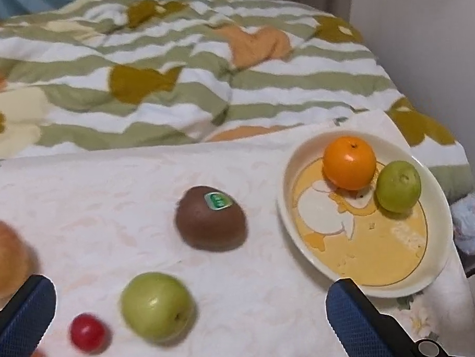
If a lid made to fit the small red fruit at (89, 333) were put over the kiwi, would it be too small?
Yes
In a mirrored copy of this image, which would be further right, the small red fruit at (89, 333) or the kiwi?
The small red fruit
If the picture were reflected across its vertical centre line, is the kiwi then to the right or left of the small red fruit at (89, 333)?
Left
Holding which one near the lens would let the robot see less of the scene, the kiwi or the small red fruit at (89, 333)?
The kiwi
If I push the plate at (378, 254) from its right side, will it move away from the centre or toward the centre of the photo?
Toward the centre
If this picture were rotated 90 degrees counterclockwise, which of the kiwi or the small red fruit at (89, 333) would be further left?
The kiwi
